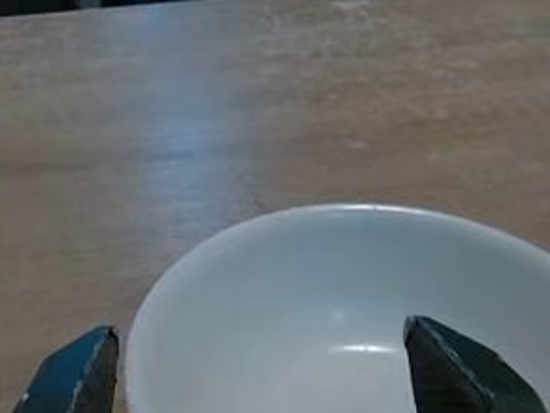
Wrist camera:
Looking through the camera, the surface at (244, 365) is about 9.4 in away.
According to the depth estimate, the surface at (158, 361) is 8.4 in from the camera.
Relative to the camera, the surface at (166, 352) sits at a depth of 8.6 in.
